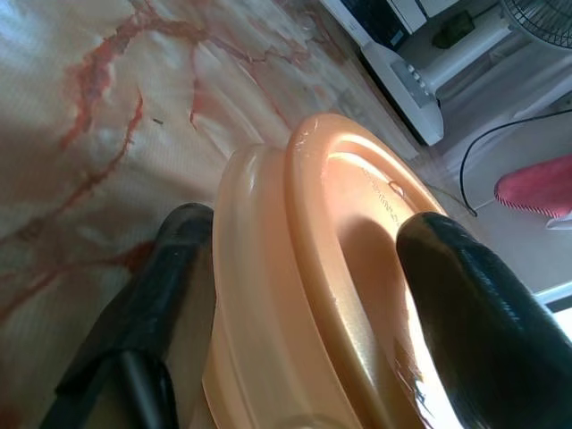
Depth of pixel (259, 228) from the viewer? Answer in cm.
About 7.9 cm.
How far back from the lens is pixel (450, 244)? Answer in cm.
It's about 7.7 cm away.
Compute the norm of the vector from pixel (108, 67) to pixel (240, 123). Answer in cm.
Somewhere around 7.0 cm.
